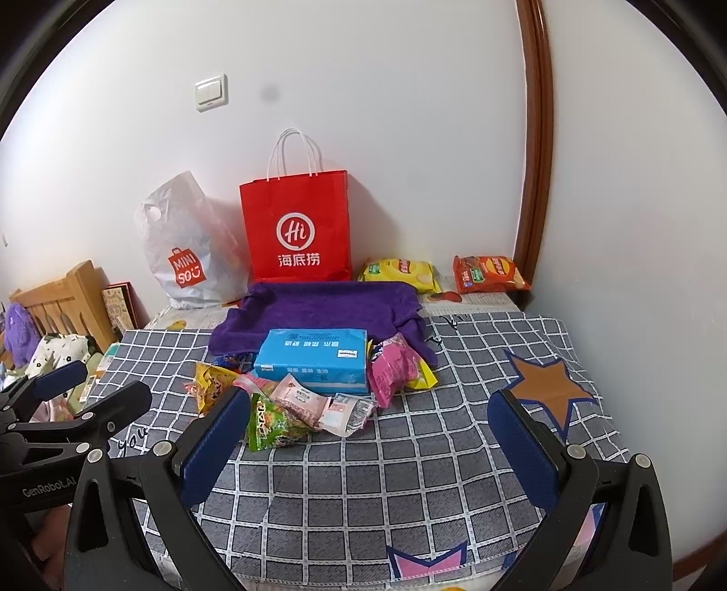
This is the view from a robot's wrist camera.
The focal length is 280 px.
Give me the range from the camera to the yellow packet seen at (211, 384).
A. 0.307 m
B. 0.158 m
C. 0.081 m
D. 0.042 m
A
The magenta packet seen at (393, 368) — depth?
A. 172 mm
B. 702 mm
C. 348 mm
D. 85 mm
C
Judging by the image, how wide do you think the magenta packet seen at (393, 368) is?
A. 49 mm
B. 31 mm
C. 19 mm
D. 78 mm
D
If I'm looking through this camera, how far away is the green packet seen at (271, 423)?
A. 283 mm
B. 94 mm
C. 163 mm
A
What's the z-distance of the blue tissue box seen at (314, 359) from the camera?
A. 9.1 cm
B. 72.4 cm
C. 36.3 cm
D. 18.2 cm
C
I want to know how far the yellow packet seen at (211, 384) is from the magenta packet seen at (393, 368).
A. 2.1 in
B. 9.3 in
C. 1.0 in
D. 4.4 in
B
